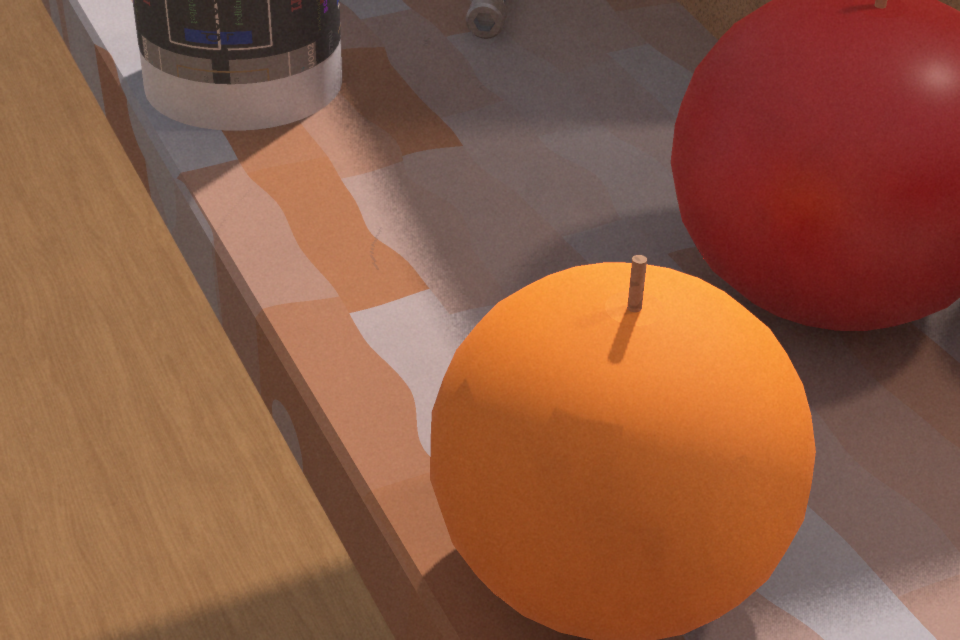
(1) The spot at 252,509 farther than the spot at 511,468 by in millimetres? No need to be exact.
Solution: 1248 mm
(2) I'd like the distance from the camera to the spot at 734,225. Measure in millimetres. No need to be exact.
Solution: 325 mm
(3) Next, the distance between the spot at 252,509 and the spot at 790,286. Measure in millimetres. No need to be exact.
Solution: 1220 mm
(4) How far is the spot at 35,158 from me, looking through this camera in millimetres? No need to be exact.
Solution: 2026 mm
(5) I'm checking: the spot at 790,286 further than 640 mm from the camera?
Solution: no
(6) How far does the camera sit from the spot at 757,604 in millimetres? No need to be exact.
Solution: 285 mm
